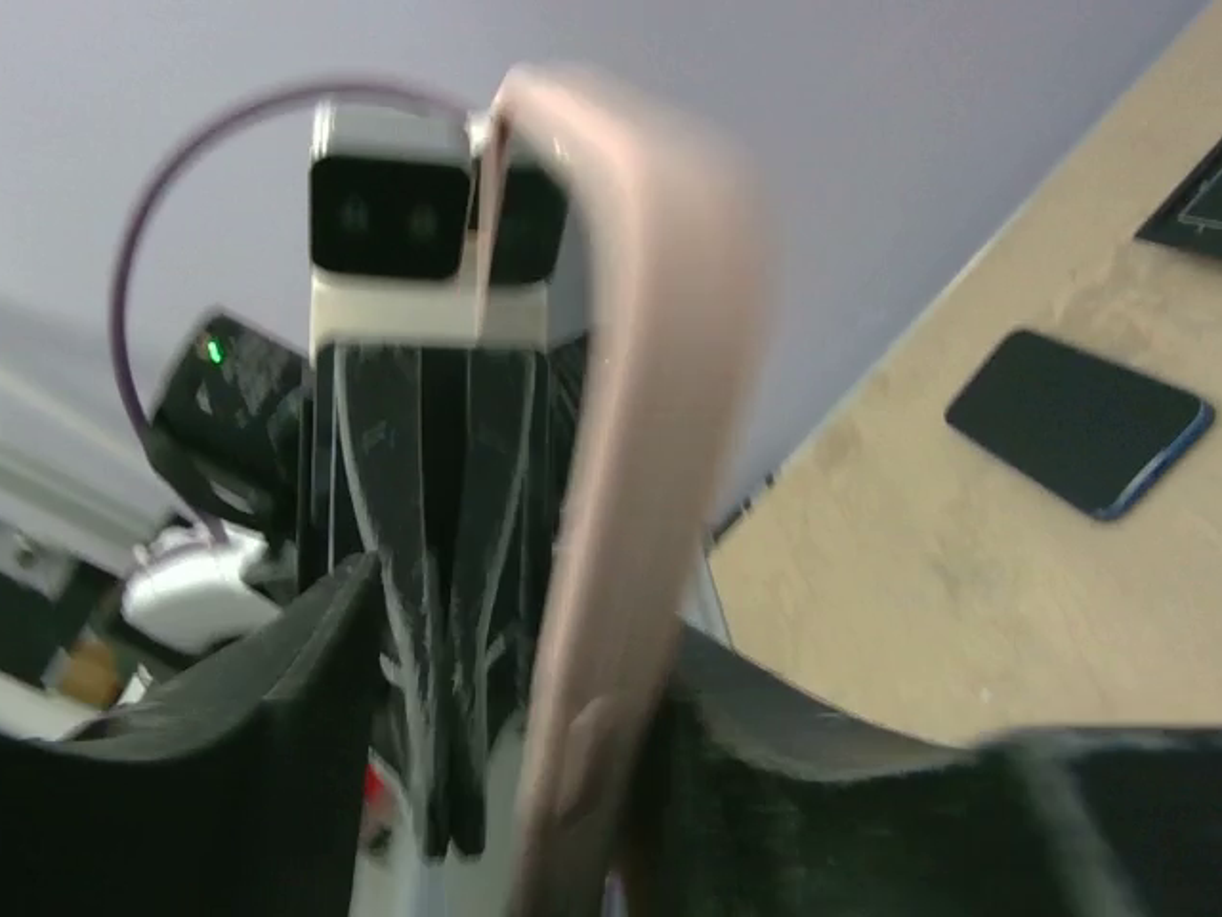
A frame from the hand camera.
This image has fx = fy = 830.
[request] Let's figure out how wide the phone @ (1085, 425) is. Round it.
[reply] 0.07 meters.
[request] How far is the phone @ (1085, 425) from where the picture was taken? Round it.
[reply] 0.42 meters.
